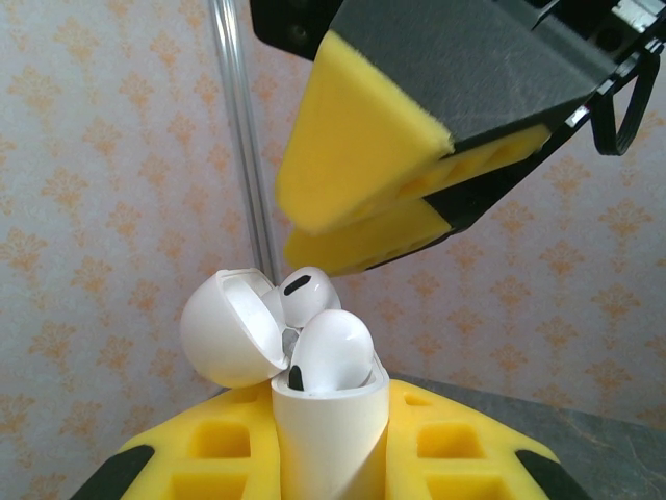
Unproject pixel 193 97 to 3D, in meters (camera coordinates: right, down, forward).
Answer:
(-0.233, -0.265, 0.703)

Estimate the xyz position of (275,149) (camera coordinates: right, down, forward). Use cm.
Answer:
(-10.1, -19.4, 78.5)

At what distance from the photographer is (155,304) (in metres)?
0.663

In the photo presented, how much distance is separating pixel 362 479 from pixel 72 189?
60.2cm

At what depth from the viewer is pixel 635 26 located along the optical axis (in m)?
0.095

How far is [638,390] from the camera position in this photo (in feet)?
1.992

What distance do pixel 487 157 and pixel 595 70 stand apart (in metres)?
0.026

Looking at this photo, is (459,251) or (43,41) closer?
(43,41)

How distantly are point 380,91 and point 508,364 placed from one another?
720mm

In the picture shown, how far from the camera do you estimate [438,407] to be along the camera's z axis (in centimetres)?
7.4

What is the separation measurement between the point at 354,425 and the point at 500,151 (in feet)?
0.212

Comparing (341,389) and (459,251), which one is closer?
(341,389)

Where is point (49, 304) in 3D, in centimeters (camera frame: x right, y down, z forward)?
(-36.2, 7.0, 52.7)

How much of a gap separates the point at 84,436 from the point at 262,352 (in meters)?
0.658

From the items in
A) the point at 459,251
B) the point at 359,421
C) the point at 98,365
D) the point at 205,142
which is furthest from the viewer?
the point at 205,142

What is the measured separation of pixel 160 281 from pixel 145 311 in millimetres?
54

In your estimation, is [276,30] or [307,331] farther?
[276,30]

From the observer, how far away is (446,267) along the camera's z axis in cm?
69.4

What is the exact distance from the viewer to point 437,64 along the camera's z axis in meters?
0.080

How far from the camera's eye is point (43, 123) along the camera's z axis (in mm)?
508

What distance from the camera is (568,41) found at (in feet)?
0.279

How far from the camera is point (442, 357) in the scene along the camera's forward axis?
753 mm

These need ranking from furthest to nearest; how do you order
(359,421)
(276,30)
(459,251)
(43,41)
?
1. (459,251)
2. (43,41)
3. (276,30)
4. (359,421)
